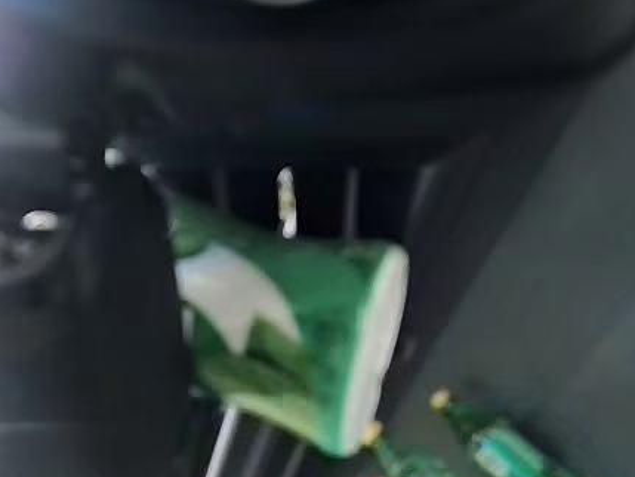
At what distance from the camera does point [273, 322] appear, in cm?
8.1cm.
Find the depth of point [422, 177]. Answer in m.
0.091m.
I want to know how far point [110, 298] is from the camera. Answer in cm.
5.7cm.
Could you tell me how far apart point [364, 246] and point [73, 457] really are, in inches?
2.3in.
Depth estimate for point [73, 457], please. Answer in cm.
6.3cm.
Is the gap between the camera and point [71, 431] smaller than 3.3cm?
No.
